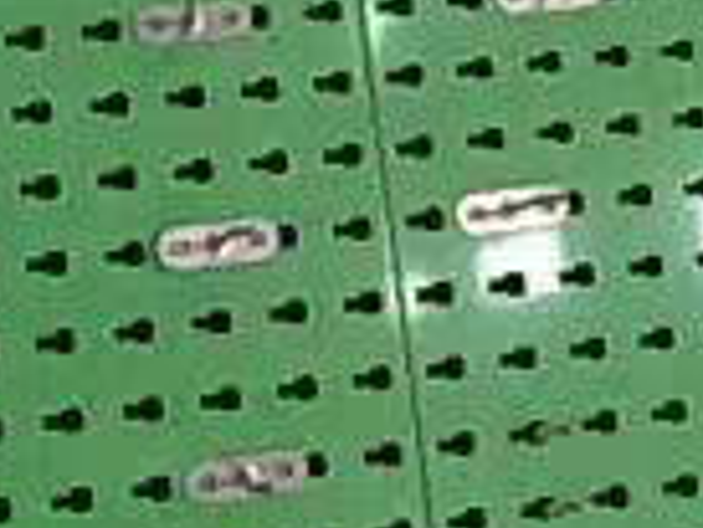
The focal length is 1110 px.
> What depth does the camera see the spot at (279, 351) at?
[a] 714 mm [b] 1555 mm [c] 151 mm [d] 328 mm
[a]
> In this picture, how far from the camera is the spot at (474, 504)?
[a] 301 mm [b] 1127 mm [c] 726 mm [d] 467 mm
[c]
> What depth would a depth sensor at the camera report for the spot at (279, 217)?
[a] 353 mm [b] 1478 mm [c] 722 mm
[c]
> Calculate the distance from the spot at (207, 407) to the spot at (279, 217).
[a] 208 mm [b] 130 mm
[b]
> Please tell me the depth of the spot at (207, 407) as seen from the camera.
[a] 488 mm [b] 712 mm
[b]
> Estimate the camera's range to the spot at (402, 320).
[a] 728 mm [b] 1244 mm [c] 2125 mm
[a]
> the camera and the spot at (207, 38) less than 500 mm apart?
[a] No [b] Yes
[a]
